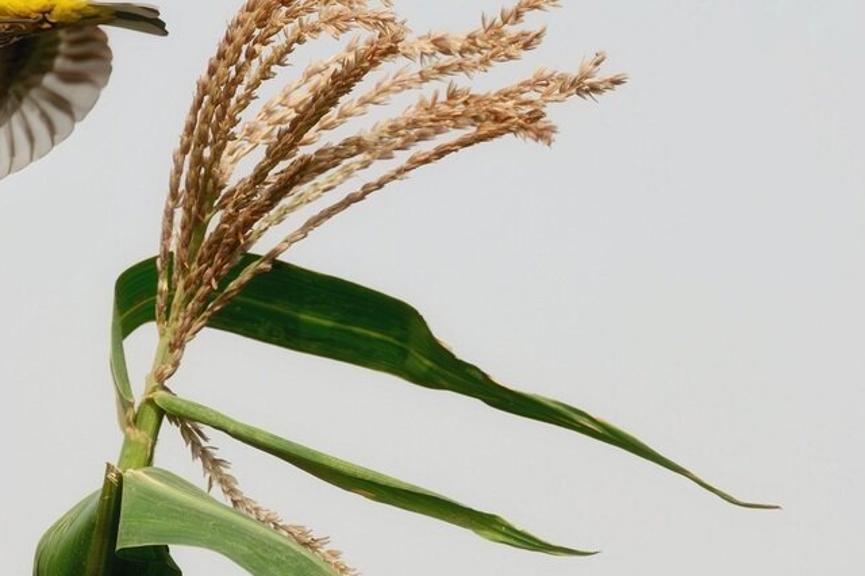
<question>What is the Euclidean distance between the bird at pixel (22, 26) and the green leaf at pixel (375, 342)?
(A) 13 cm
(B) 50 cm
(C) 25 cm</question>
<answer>(C) 25 cm</answer>
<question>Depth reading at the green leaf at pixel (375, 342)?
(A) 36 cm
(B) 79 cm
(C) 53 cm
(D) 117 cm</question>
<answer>(D) 117 cm</answer>
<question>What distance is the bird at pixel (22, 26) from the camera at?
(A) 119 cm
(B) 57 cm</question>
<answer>(A) 119 cm</answer>
